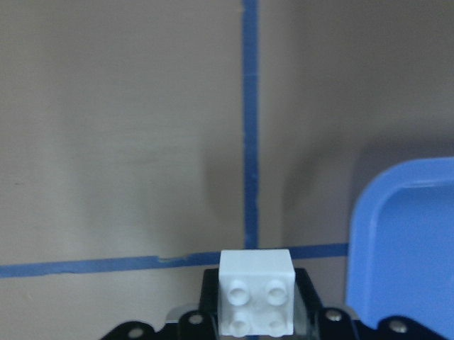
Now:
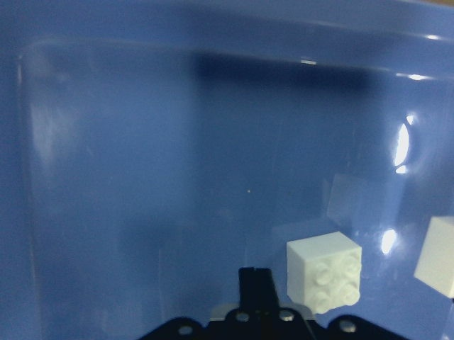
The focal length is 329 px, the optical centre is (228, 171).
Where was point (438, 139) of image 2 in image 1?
out of view
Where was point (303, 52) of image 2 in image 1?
out of view
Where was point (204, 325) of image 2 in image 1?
on the gripper
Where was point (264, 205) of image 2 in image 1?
out of view
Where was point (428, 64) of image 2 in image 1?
out of view
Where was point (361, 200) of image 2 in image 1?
out of view
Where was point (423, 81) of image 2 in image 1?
out of view
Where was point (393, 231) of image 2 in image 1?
out of view
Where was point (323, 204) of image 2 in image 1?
out of view
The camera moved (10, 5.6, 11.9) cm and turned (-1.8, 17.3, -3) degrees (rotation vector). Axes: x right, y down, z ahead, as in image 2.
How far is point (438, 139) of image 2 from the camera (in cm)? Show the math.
Same point in image 1: out of view, so can't triangulate
Estimated depth ≈ 18.7 cm
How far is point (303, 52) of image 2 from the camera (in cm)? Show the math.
Same point in image 1: out of view, so can't triangulate
Estimated depth ≈ 14.4 cm
